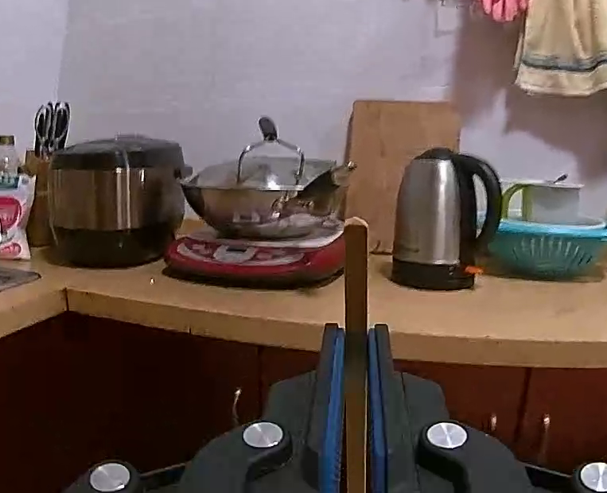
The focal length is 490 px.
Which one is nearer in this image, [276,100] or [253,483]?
[253,483]

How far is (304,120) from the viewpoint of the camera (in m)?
1.170

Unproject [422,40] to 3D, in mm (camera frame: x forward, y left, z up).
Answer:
(1064, -273, 488)

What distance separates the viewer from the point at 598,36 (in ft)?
2.809

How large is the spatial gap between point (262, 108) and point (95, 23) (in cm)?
65.0

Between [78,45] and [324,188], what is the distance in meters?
1.123

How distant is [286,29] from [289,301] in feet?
2.475

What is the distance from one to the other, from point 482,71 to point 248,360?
832 mm

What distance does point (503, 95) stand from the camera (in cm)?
103.1

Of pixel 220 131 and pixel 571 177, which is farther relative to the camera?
pixel 220 131

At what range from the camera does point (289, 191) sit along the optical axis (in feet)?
2.555

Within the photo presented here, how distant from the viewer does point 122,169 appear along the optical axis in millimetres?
854

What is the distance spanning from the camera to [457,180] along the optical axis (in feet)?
2.498

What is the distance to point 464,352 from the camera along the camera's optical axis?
22.64 inches

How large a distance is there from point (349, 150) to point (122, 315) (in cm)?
64.7

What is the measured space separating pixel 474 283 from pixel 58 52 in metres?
1.374

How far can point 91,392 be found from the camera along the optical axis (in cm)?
77.6

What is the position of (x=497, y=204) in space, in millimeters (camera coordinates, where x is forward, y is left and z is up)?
(713, -298, 63)

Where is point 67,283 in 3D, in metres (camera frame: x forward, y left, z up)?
(0.763, 0.401, -0.066)

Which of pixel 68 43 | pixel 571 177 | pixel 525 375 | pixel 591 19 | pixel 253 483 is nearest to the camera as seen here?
pixel 253 483

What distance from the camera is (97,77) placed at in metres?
1.323

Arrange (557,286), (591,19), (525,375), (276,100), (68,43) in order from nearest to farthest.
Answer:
(525,375), (557,286), (591,19), (276,100), (68,43)

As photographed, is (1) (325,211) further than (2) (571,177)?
No
